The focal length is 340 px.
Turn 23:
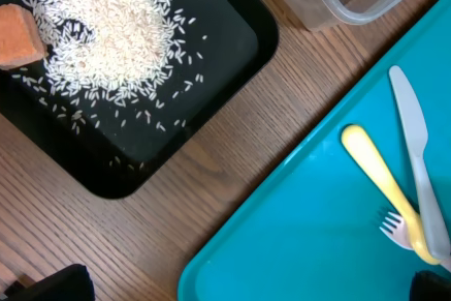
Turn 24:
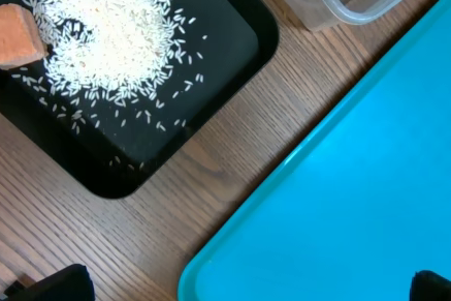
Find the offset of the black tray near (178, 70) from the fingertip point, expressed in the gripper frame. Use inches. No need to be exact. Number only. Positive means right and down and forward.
[-2, -1, 8]
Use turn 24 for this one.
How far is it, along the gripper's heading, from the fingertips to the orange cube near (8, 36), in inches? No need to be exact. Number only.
7
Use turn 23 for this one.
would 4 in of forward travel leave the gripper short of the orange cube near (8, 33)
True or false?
true
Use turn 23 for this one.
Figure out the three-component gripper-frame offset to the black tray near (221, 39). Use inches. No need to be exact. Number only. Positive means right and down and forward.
[-1, -2, 9]
